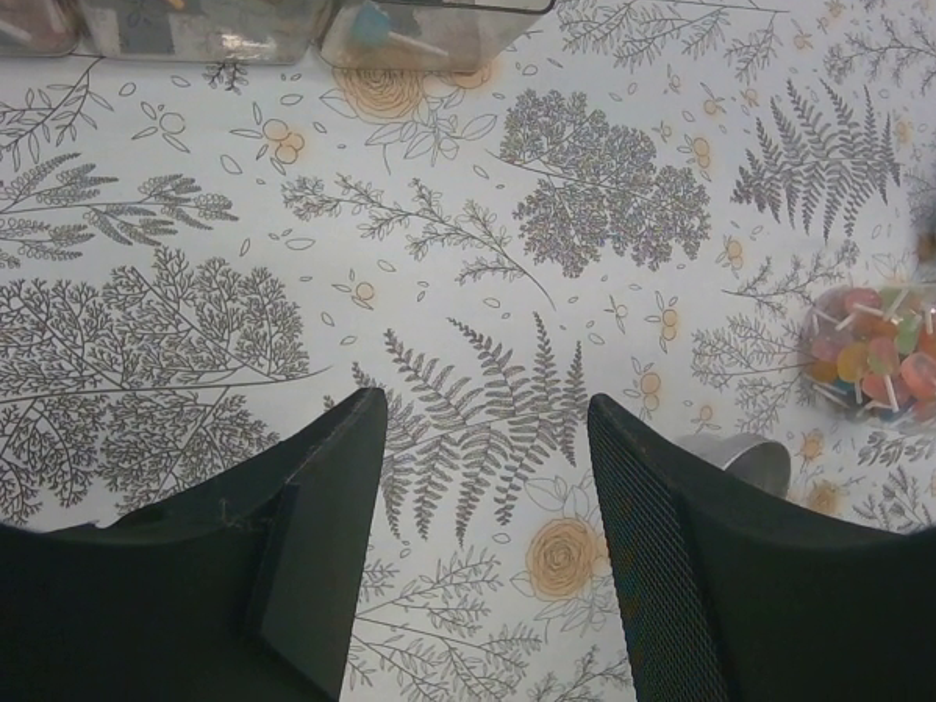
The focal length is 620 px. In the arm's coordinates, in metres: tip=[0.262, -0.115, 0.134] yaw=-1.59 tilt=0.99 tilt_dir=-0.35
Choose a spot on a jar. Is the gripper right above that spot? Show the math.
Jar: at (903, 357)
Where the gripper would land: (358, 384)
Error right in the image ≈ 0.285 m
Error up in the image ≈ 0.013 m
Image right, in the arm's axes = (cos(yaw), sin(yaw)) = (cos(-1.59), sin(-1.59)) = (-0.019, -1.000)
Image up, in the arm's axes = (-sin(yaw), cos(yaw)) = (1.000, -0.019)
Move = error right * image right + error up * image up = 0.285 * (-0.019, -1.000) + 0.013 * (1.000, -0.019) = (0.008, -0.285) m
Target = tip + move = (0.262, -0.115) + (0.008, -0.285) = (0.270, -0.400) m
Length of the move = sqrt(0.008^2 + (-0.285)^2) = 0.285 m
Lined up (within 0.02 m)? 0.285 >= 0.02, so no
